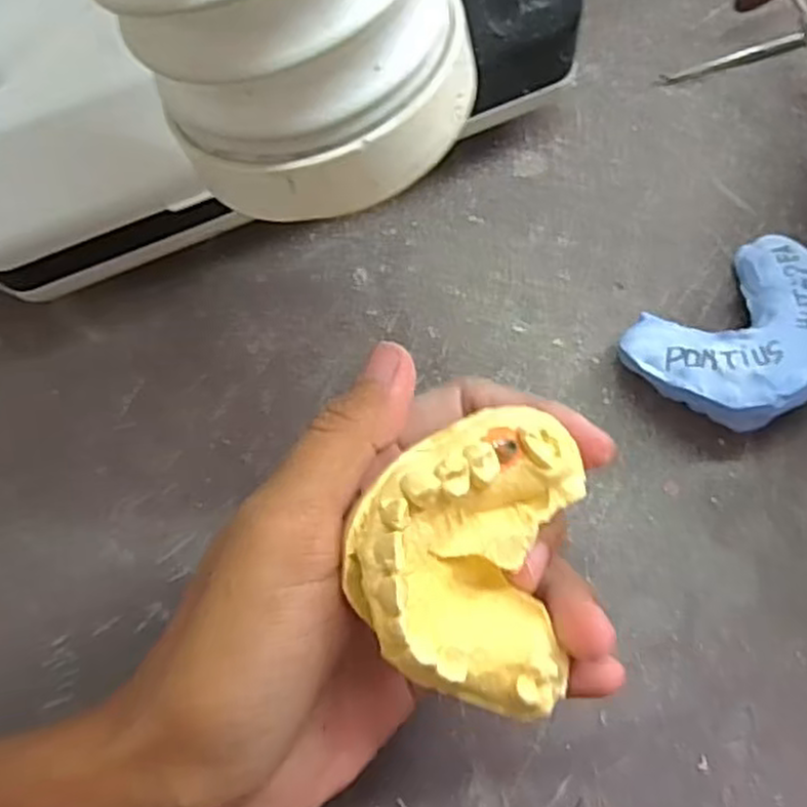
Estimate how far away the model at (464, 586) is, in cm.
18.4
